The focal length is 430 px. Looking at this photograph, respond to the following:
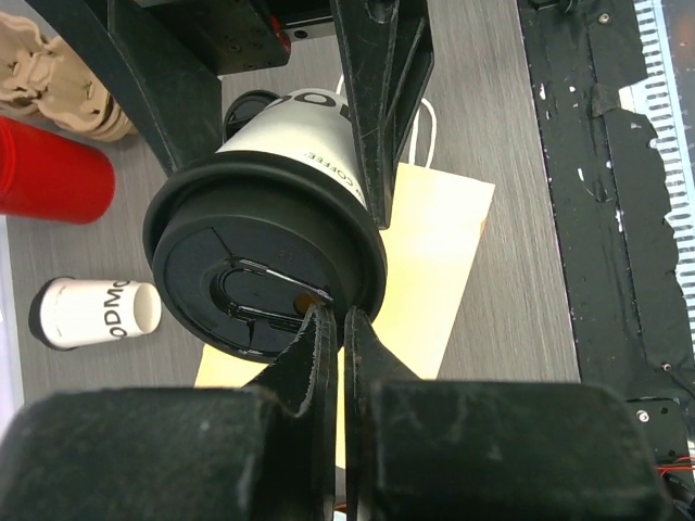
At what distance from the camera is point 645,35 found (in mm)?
419

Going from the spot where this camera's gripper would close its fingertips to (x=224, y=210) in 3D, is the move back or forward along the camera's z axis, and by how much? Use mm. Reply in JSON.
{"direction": "back", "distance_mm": 25}

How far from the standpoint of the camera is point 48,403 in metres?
0.034

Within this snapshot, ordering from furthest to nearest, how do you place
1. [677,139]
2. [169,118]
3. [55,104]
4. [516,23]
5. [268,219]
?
[55,104] > [516,23] > [677,139] > [169,118] > [268,219]

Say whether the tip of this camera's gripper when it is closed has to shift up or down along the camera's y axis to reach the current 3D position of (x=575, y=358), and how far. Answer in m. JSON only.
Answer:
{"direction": "down", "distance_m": 0.079}

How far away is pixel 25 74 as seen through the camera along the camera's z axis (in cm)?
53.0

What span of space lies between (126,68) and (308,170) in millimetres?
81

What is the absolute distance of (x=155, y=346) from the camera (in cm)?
53.6

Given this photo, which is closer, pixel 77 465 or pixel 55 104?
pixel 77 465

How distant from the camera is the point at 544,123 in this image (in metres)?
0.441

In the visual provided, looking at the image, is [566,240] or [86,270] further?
[86,270]

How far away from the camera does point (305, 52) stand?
0.500 meters

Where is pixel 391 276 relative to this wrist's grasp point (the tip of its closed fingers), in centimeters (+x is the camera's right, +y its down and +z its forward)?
(4.0, -0.7, 21.3)

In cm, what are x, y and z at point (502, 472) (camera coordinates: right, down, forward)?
(1.1, 1.5, 3.0)

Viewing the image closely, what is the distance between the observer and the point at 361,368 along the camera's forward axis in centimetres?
9.0

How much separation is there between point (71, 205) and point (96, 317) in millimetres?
144

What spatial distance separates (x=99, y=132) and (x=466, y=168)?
417 millimetres

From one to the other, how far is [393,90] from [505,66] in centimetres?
36.4

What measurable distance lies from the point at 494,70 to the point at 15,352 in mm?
714

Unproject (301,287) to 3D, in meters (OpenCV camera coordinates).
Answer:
(-0.015, 0.008, 0.137)

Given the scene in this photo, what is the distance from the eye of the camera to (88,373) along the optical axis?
557mm

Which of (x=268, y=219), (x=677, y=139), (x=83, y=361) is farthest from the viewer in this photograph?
(x=83, y=361)

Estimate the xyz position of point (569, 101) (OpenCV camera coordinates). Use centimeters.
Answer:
(22.8, -16.6, 43.5)

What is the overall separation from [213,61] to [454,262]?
0.236 metres

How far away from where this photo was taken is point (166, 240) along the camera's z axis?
0.440 feet

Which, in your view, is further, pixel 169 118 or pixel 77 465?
pixel 169 118

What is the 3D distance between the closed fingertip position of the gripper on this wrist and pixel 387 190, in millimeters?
51
